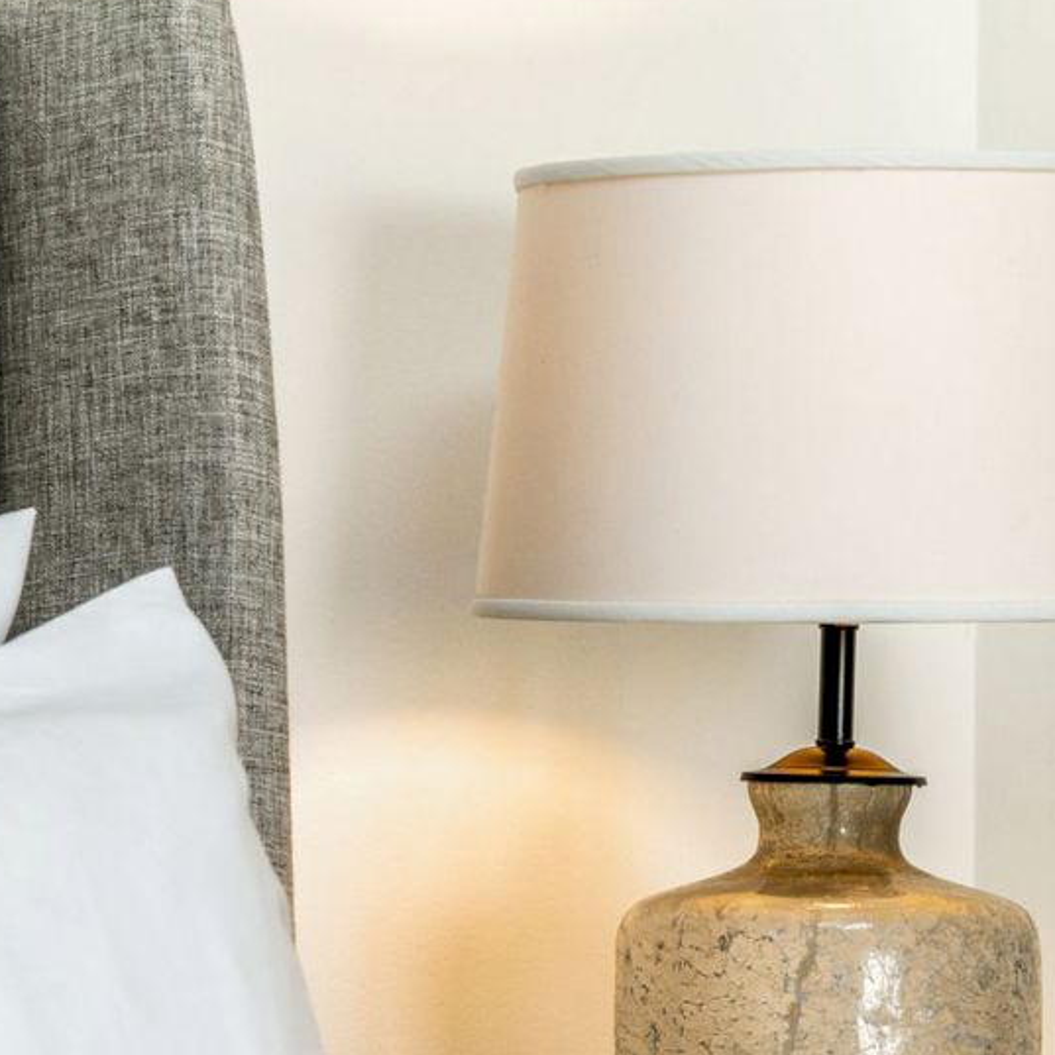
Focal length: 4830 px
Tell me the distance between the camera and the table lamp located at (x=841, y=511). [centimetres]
About 243 centimetres

